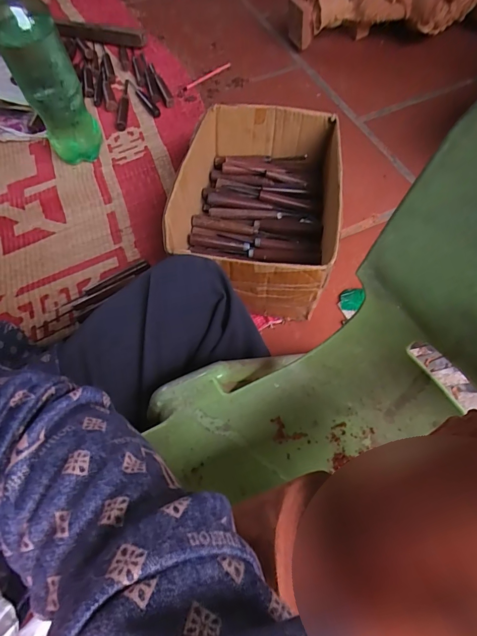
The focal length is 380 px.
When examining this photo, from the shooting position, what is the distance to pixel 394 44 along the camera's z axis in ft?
2.993

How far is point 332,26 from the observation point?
2.930ft

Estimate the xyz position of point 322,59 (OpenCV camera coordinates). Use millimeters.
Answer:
(210, -643, 936)

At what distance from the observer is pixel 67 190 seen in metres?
0.753

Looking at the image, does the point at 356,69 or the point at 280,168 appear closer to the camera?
the point at 280,168

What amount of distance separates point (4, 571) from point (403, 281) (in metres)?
0.320

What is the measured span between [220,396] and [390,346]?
0.475 feet

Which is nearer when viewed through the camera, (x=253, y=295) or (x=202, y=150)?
(x=253, y=295)

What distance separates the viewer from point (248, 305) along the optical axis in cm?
59.8

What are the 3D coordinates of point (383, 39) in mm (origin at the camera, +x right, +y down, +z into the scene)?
(354, -681, 922)

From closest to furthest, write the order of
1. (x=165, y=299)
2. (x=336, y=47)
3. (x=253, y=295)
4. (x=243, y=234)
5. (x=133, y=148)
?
1. (x=165, y=299)
2. (x=253, y=295)
3. (x=243, y=234)
4. (x=133, y=148)
5. (x=336, y=47)

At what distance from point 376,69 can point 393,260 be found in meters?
0.913

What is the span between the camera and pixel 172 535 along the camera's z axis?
4.79 inches

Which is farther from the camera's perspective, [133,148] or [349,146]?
[133,148]

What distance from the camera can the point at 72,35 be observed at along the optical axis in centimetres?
89.6

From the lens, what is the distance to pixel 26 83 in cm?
62.2

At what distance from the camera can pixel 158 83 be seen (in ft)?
2.937

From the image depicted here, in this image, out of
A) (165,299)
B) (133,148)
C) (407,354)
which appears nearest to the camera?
(407,354)

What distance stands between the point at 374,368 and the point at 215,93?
804 millimetres

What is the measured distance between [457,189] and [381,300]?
0.325 feet

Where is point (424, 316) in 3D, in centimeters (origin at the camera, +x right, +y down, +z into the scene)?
(12.5, -0.1, 25.2)

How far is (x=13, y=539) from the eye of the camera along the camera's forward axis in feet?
0.515

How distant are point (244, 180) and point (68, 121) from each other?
1.187ft
